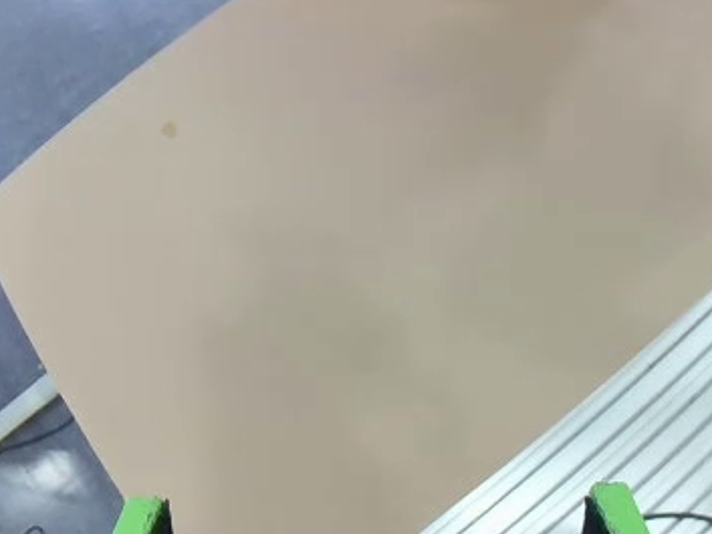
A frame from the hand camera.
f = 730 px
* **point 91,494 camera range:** 62.7 inches
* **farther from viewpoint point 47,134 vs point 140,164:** Point 47,134
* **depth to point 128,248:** 29.6 inches
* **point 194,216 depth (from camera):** 29.5 inches
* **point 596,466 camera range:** 29.3 inches
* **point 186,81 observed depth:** 31.7 inches
